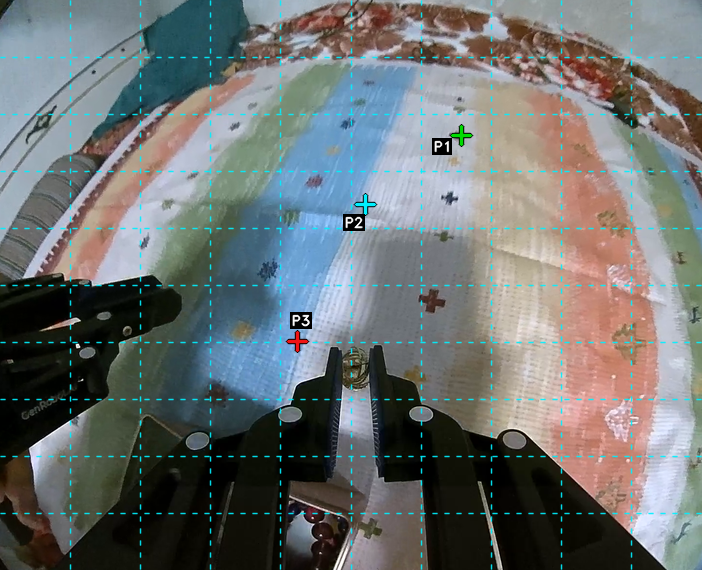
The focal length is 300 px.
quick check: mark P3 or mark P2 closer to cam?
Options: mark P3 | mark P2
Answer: mark P3
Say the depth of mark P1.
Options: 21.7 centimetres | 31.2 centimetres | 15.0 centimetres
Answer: 31.2 centimetres
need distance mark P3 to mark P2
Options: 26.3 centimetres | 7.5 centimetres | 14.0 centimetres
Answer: 14.0 centimetres
